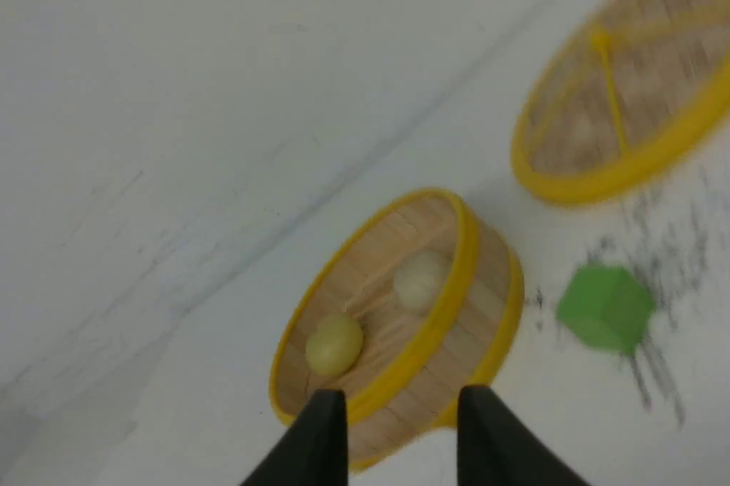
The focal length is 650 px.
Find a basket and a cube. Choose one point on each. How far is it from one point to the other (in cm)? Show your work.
Basket: at (437, 351), depth ≈ 41.6 cm
Cube: at (605, 308), depth ≈ 35.1 cm
Difference across the image ≈ 9.0 cm
Depth difference = 41.6 - 35.1 = 6.5 cm
Distance = √(difference across the image² + depth difference²) = √(9.0² + 6.5²) = 11.1 cm
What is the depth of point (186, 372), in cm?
93.8
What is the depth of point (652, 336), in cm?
35.9
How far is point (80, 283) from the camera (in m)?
1.088
